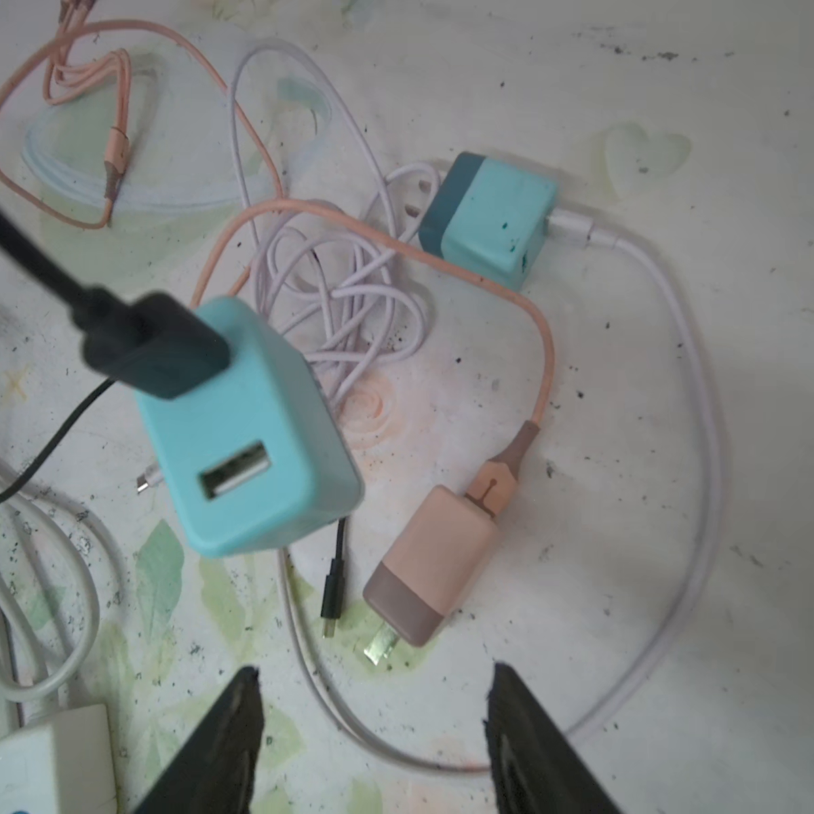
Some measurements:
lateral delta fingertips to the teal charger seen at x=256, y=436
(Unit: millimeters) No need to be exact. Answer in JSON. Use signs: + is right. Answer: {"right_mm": -18}
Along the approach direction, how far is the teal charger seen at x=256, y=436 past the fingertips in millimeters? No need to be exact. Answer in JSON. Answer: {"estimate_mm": 5}
